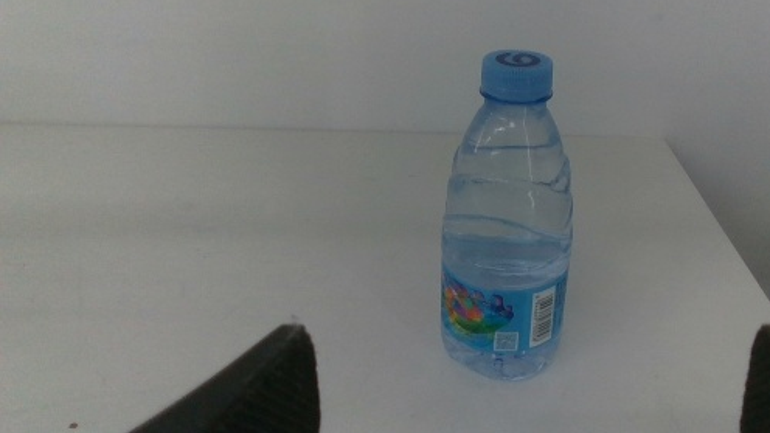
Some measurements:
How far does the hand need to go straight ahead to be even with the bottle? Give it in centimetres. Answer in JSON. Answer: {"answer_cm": 20.1}
